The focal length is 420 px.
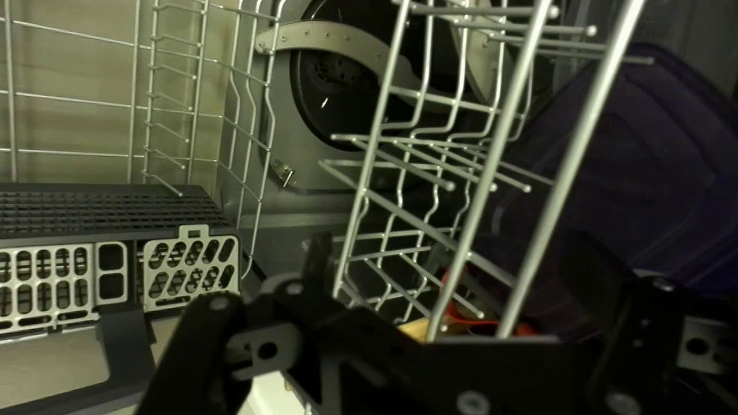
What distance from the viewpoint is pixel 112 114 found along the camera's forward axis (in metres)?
0.511

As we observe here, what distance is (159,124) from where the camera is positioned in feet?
1.637

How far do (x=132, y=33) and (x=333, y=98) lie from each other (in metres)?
0.287

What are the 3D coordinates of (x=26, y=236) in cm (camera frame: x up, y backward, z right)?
(-2.2, -33.5, -27.3)

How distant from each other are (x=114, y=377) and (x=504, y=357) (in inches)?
13.63

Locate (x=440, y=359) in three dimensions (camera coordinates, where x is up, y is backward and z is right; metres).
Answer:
(-0.029, -0.080, 0.013)

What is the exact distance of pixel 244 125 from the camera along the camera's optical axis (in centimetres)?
60.4

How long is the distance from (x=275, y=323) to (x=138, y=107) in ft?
1.668

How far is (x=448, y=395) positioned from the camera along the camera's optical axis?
2.77 inches

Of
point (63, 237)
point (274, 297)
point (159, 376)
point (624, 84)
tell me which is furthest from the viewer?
point (63, 237)

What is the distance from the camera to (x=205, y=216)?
1.500 feet

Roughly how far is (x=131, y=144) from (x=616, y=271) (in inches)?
21.86

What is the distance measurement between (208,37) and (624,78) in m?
0.480

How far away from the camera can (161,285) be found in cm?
41.0

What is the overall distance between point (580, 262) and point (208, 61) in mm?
528

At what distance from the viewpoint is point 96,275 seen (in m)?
0.375

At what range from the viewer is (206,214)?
0.465 metres

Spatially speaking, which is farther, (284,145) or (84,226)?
(284,145)

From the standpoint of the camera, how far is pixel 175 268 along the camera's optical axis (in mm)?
411

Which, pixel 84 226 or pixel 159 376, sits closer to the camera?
pixel 159 376

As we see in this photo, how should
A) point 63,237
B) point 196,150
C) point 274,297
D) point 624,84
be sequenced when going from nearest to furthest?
point 274,297, point 624,84, point 63,237, point 196,150

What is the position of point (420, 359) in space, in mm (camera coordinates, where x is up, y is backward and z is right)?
(-29, -81, 9)

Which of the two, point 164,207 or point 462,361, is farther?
point 164,207
